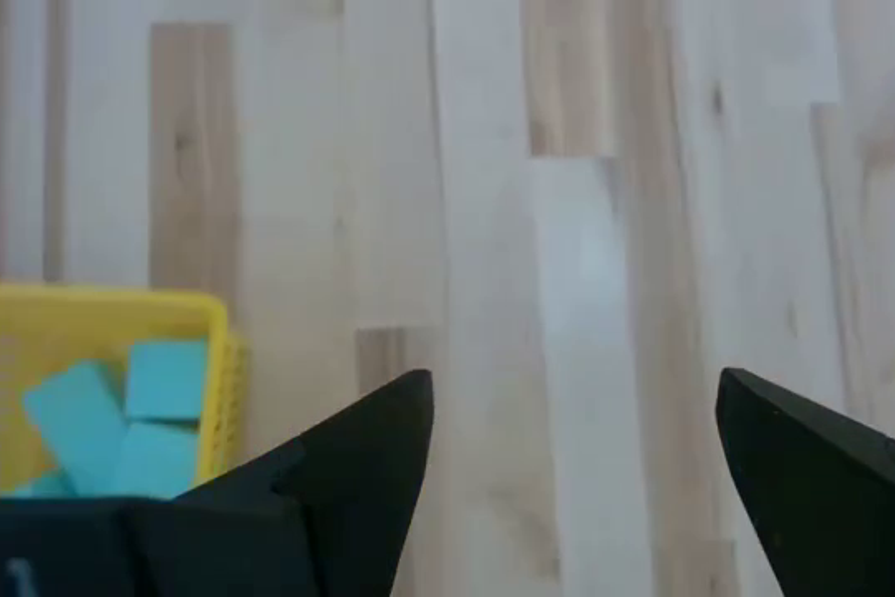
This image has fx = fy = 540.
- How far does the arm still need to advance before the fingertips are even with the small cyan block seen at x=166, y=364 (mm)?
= 94
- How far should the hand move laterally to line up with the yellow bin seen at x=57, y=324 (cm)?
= left 20.1
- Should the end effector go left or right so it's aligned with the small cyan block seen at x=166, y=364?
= left
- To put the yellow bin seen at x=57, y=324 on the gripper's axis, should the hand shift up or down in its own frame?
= down
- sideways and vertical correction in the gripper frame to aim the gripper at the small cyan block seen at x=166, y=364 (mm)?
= left 154 and down 42
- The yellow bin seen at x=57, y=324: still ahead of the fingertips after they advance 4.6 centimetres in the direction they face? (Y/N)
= Y
